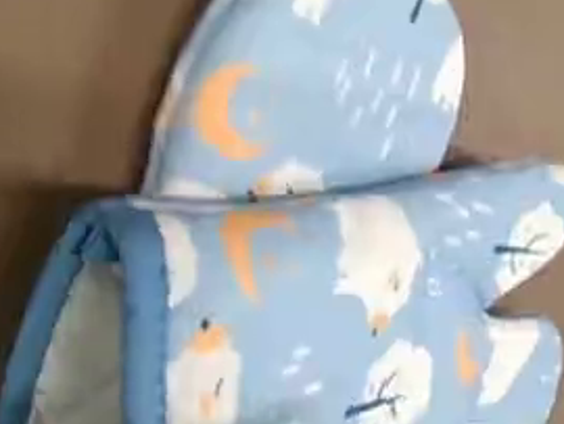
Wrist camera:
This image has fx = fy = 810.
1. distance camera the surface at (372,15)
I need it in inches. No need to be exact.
9 in
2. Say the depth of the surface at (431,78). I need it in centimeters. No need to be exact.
25 cm
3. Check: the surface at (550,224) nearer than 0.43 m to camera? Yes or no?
Yes
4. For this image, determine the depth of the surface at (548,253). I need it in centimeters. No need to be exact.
30 cm
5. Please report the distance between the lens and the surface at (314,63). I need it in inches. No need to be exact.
8 in
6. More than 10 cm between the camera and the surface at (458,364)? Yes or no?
Yes
